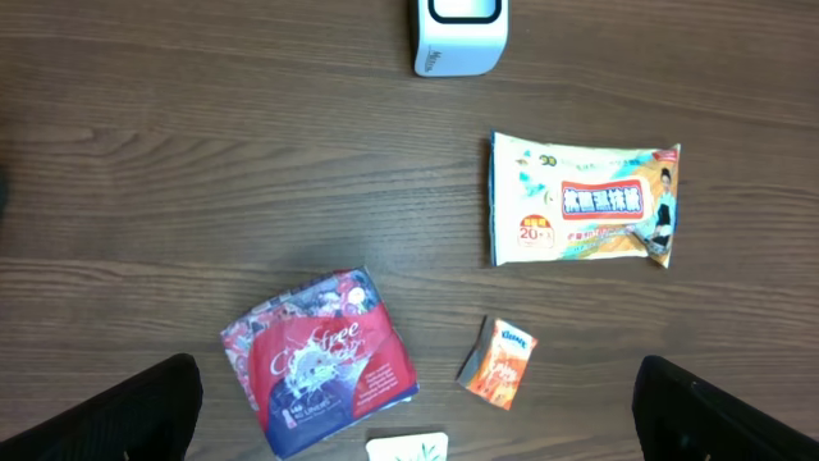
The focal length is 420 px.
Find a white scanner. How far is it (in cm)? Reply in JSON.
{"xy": [458, 26], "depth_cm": 39.4}
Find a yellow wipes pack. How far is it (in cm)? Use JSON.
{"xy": [581, 199], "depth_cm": 42.8}
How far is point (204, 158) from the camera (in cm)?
40.2
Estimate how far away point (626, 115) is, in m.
0.49
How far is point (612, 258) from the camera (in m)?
0.46
